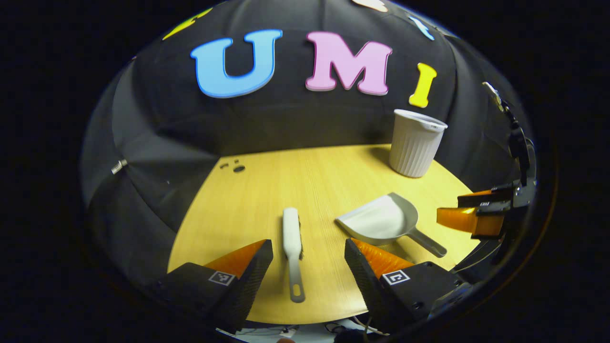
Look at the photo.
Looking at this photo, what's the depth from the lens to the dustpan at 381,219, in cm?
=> 30.5 centimetres
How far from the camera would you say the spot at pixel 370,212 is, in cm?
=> 32.7 centimetres
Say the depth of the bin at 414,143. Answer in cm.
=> 36.4 centimetres
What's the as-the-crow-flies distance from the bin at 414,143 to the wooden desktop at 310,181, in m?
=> 0.350 metres
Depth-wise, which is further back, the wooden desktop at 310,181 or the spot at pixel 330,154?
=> the spot at pixel 330,154
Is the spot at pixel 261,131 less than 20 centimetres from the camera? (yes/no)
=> no
